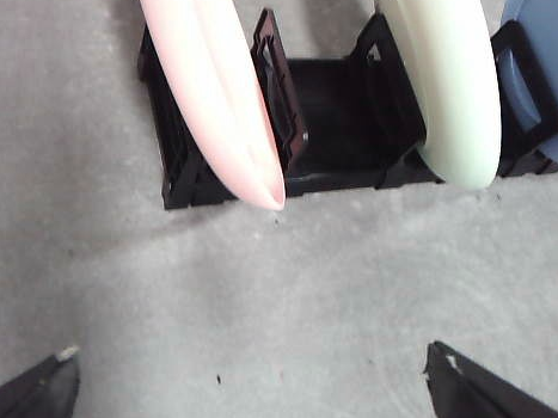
Query: What's the z-distance of the spot at pixel (169, 146) from the camera? Roughly is fine. Say it as you would aloud.
Result: thirty-six centimetres
Query: Which is the more faraway one, the spot at pixel (262, 237) or the spot at pixel (480, 78)?
Result: the spot at pixel (262, 237)
Query: which one is more distant the spot at pixel (296, 0) or the spot at pixel (48, 321)
Result: the spot at pixel (296, 0)
Query: Estimate the distance from the camera to the spot at pixel (31, 416). Roughly is fine. Say it as you would aloud.
Result: ten centimetres
Query: Tell me the distance between the camera and the spot at pixel (274, 164). Roughly is fine. Say it as you would aloud.
Result: thirty-three centimetres
Query: Not the pixel distance, the real one: how far is the spot at pixel (31, 416) from the spot at pixel (274, 164)? Roughly is fine. Say it as you would aloud.
Result: twenty-four centimetres
Query: distance from the spot at pixel (296, 0) to the spot at pixel (169, 146)? Roughly is fine. Say it as you would aloud.
Result: twenty-two centimetres
